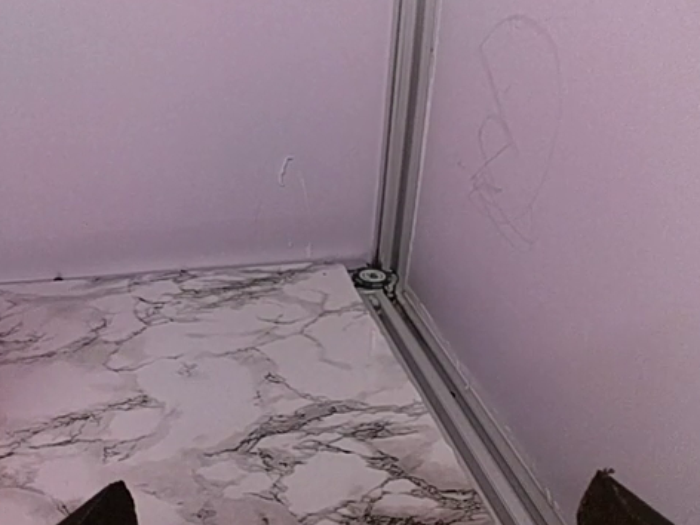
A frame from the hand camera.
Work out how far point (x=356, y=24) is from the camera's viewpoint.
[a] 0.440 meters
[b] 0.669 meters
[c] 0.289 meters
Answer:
a
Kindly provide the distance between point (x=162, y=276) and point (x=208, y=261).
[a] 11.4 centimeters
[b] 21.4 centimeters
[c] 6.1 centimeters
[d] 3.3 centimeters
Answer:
c
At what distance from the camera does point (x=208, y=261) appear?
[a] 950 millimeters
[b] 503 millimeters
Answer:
b
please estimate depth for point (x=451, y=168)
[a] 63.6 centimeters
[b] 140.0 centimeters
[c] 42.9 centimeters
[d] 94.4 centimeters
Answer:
c
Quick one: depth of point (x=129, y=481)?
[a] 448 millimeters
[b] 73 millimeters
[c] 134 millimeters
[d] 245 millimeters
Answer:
d
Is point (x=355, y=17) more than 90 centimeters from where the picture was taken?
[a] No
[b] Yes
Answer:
a
